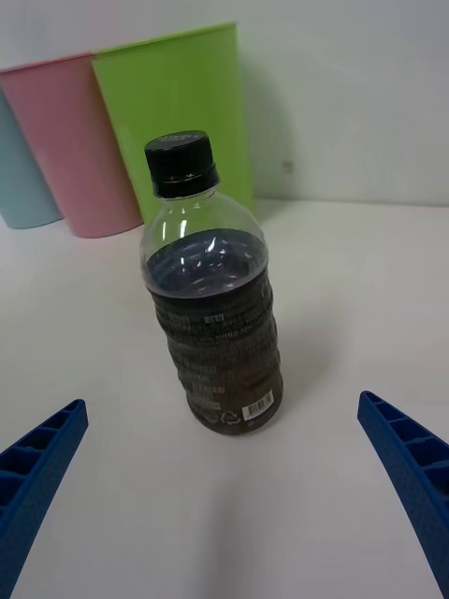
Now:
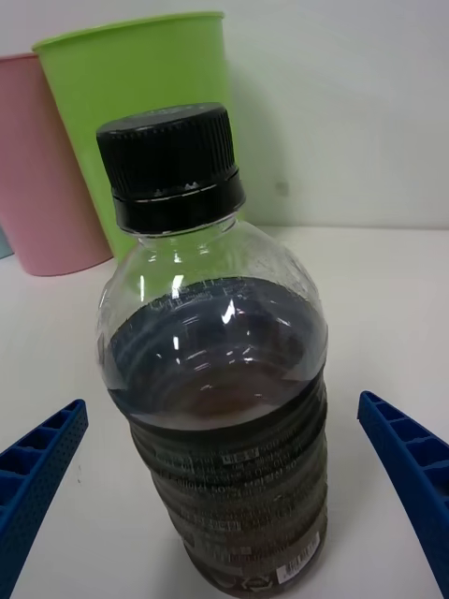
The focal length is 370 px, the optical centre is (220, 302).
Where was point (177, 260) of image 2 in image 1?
[183, 212]
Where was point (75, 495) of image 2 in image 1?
[117, 382]
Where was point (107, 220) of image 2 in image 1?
[140, 192]
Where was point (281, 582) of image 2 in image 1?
[245, 419]
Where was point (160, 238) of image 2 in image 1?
[174, 200]
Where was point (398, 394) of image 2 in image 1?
[351, 326]
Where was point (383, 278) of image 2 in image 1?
[361, 244]
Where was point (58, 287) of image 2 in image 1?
[99, 247]
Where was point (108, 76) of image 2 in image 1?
[144, 79]
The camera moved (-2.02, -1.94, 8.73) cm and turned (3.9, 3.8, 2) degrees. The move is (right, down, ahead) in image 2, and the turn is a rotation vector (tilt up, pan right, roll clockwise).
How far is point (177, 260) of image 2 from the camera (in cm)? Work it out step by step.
In image 1: (183, 212)
Lens distortion: small
With the camera's turn undone = (183, 212) rotated by (-3.9, -3.8, -2) degrees = (156, 239)
Disparity in x = 156 − 177 = -21 px
Pixels from centre = 156 − 220 = -64 px
Depth = (focal length × move right − pixels from centre × move ahead) / disparity = (370 × (-2.02) − (-64) × 8.73) / (-21) = (-747.4 − (-558.72)) / (-21) = -188.68 / (-21) = 9.0 cm
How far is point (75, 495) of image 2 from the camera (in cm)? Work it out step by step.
In image 1: (117, 382)
Lens distortion: small
With the camera's turn undone = (117, 382) rotated by (-3.9, -3.8, -2) degrees = (91, 415)
Disparity in y = 415 − 495 = -80 px
Pixels from centre = 415 − 302 = 113 px
Depth = (focal length × move down − pixels from centre × move ahead) / disparity = (370 × (-1.94) − 113 × 8.73) / (-80) = (-717.8 − 986.49) / (-80) = -1704.29 / (-80) = 21.3 cm
